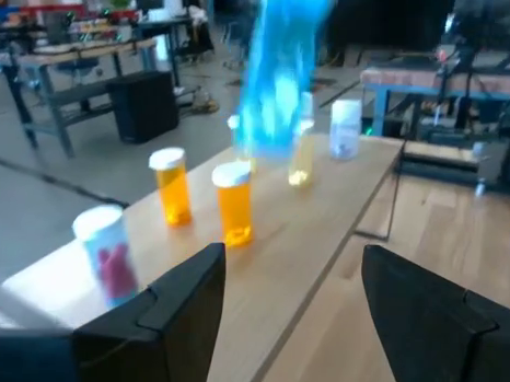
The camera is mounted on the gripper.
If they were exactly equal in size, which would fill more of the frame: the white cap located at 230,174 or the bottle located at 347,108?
the white cap

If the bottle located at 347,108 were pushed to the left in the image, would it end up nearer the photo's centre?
yes

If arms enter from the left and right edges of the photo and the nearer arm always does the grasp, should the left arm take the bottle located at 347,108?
no

